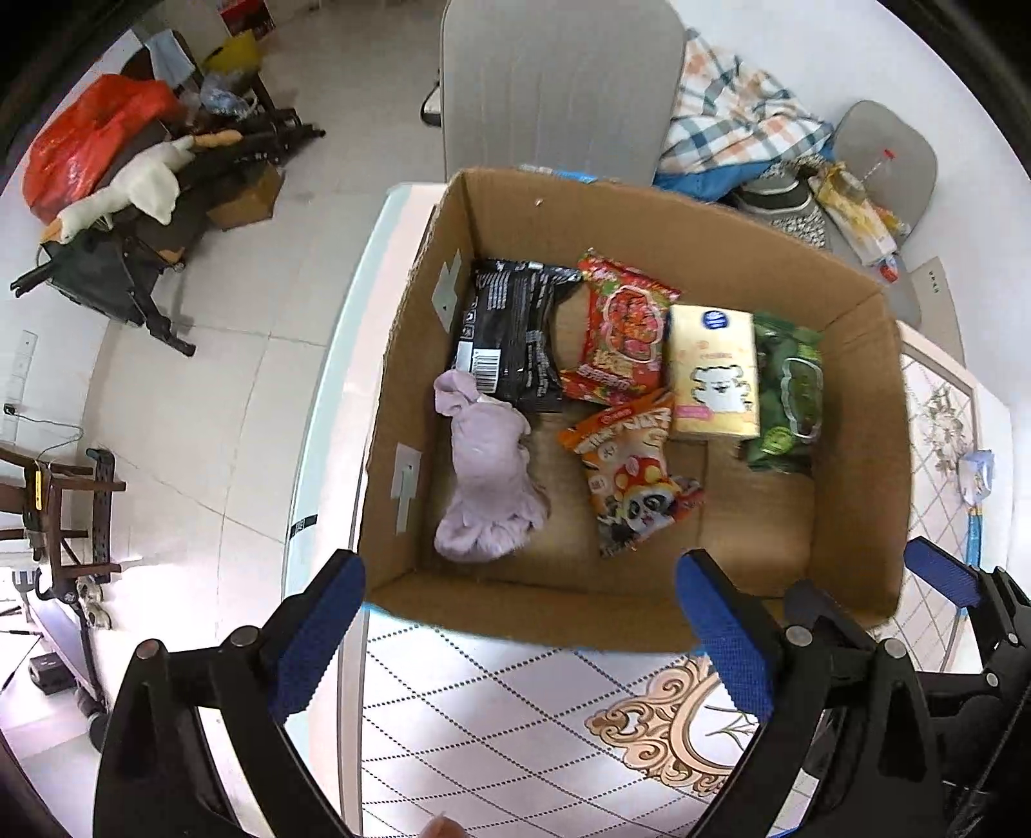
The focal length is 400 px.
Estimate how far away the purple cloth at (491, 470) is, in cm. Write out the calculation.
Real span ~ 9.6 cm
Endpoints: (491, 398), (491, 560)
Span in the image = 560 - 398 = 162 px
Distance = focal length * real span / span in the image = 400 * 9.6 / 162 = 23.7 cm
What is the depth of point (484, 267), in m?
0.28
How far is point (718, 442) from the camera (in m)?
0.27
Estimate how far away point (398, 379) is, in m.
0.19
